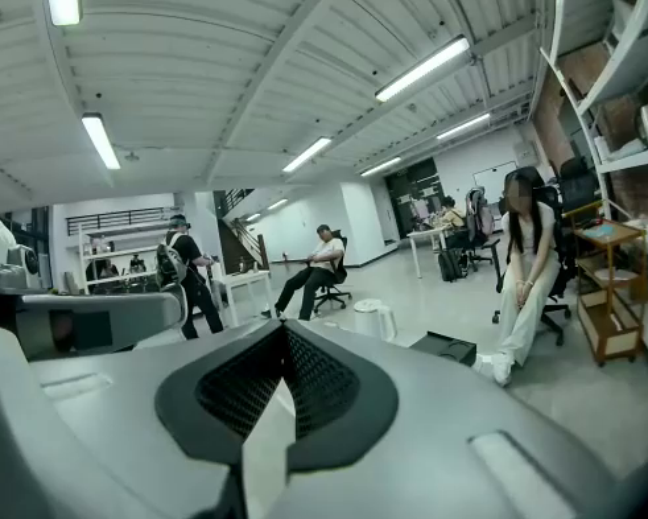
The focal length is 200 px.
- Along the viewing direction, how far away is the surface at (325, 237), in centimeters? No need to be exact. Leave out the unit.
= 298
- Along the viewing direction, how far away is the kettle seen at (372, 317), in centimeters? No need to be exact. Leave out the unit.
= 90
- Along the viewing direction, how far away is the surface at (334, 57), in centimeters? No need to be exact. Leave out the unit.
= 151
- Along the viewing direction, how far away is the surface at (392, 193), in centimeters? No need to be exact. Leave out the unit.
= 564
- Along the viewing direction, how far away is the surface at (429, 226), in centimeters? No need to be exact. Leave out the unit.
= 309
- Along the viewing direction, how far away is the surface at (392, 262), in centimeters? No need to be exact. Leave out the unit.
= 495
